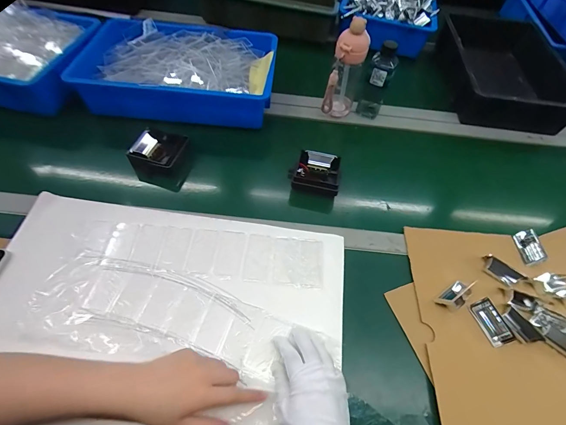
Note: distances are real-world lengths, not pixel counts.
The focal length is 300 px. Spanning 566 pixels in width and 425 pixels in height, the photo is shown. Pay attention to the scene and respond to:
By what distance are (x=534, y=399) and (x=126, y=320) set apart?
598 millimetres

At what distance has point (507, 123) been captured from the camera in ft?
2.494

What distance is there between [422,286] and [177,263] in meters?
0.413

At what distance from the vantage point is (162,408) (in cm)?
35.2

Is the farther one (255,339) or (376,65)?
(376,65)

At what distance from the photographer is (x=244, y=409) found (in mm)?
394

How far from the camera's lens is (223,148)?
71.1 cm

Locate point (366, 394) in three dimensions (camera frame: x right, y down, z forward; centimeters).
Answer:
(11.5, 25.1, 41.6)

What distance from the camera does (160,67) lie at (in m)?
0.751

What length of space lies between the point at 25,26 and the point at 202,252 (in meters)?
0.885

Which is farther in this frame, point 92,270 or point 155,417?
point 92,270

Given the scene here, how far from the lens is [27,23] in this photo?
0.852 meters

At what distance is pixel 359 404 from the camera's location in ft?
1.334

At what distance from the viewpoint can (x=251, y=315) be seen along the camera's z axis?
0.466m

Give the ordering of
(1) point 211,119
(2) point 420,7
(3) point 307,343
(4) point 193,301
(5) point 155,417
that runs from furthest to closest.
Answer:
(2) point 420,7 > (1) point 211,119 > (4) point 193,301 > (3) point 307,343 > (5) point 155,417

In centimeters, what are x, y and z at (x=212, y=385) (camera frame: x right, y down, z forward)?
(-8.6, 21.2, 37.0)

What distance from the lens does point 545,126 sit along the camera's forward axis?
0.757m

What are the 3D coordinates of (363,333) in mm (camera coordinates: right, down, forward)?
(123, 184, 458)

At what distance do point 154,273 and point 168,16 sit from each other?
1310mm

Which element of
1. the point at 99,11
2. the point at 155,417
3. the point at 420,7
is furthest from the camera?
the point at 99,11

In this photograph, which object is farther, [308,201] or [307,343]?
[308,201]

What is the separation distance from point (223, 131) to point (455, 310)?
60.2cm

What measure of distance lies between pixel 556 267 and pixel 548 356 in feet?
0.549
